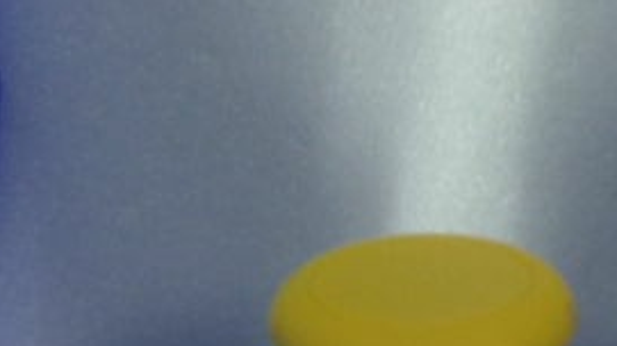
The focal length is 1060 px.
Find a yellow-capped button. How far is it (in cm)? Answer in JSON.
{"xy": [420, 322], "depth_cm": 13.9}
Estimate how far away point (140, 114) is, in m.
0.18
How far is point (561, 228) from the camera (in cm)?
18.8
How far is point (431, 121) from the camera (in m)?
0.18
